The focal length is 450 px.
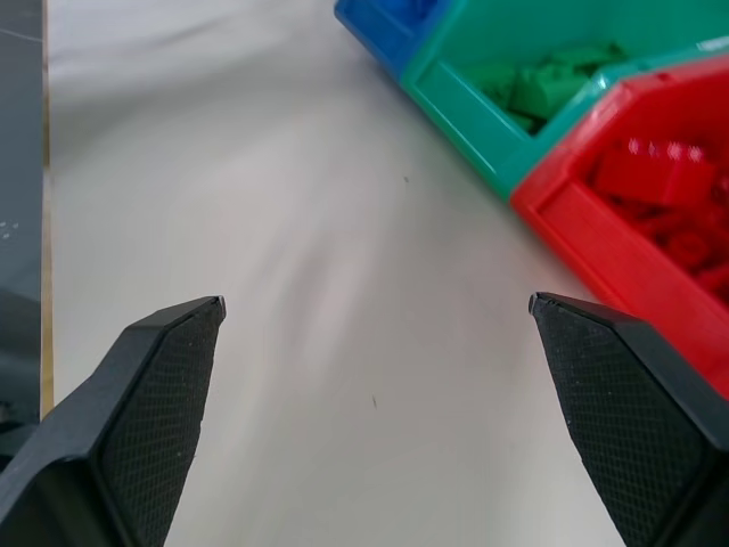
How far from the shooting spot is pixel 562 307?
90 millimetres

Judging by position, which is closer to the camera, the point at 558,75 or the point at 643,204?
the point at 643,204

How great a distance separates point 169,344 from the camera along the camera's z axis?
7.4cm

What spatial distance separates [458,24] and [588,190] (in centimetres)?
13.3

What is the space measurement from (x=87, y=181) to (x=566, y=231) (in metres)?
0.27

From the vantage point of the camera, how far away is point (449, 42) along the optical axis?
265 mm

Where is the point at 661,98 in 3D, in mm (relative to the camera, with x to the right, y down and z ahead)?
(127, -72, 186)

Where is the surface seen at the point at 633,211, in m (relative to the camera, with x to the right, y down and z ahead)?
(0.122, -0.026, 0.196)

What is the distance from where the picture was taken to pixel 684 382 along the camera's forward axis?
0.06 metres

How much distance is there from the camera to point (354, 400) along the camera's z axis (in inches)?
7.22

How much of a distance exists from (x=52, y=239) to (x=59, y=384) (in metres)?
0.09

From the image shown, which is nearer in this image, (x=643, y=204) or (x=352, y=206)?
(x=643, y=204)

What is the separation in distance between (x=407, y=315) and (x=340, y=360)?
0.04m

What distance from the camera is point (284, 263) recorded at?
22.7cm

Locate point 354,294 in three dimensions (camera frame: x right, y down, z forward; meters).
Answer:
(-0.001, 0.011, 0.215)

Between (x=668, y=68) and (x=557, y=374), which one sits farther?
(x=668, y=68)

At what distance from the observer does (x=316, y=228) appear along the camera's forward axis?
0.24m

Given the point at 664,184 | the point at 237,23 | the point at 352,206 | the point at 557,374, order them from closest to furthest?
the point at 557,374 → the point at 664,184 → the point at 352,206 → the point at 237,23

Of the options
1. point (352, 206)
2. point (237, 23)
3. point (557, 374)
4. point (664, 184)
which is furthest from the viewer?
point (237, 23)

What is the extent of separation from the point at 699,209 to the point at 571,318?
149 mm

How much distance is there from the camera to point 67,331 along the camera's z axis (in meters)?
0.20

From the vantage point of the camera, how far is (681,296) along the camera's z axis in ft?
0.55
